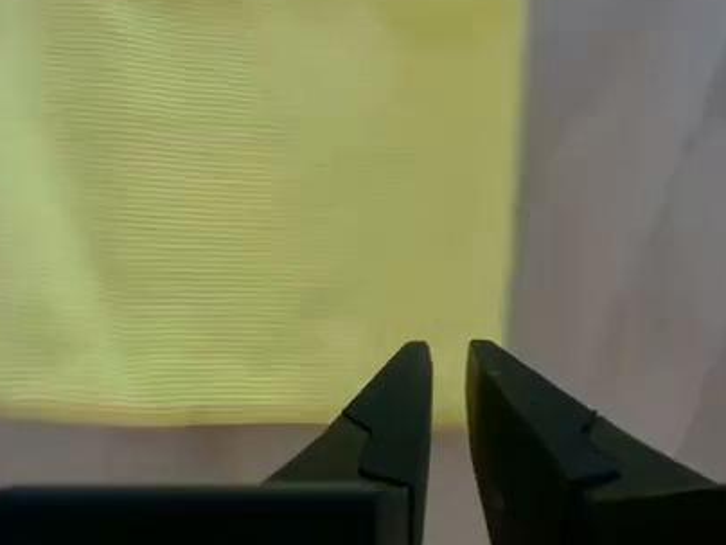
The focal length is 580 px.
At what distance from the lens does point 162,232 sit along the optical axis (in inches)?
7.60

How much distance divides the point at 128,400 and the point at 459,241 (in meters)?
0.120

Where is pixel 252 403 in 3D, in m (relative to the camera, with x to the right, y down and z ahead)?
(-0.036, 0.043, 0.190)

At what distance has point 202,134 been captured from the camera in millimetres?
196

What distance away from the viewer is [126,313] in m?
0.190

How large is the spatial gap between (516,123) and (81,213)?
151 millimetres

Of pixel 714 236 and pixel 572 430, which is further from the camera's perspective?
pixel 714 236

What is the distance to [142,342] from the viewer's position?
188 mm

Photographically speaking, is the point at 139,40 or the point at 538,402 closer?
the point at 538,402

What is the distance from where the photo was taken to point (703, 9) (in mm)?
216

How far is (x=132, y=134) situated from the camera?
19.4cm

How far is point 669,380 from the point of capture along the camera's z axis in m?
0.211

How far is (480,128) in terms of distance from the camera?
206mm

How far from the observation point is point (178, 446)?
193 mm

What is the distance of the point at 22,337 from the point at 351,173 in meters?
0.117

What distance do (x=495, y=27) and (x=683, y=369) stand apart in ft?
0.475

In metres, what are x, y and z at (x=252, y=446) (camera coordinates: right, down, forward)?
(-0.036, 0.058, 0.194)

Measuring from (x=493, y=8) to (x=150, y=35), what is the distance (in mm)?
119

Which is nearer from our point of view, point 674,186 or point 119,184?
point 119,184

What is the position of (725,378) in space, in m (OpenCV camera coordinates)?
(0.138, 0.040, 0.214)

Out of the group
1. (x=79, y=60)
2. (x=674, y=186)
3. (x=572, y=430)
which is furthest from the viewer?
(x=674, y=186)

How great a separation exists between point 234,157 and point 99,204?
4.6 centimetres

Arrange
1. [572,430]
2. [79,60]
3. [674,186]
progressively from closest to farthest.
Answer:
1. [572,430]
2. [79,60]
3. [674,186]
